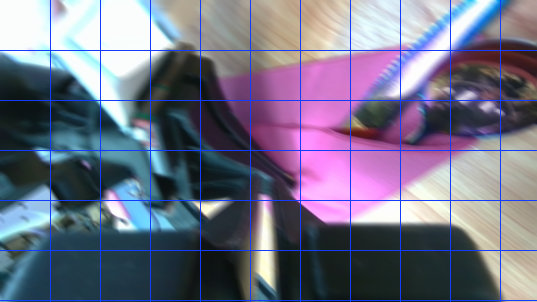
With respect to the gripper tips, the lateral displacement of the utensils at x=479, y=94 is 9 centimetres right.
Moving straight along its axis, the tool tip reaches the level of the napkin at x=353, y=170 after 2 centimetres.
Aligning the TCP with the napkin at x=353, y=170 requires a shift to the right.
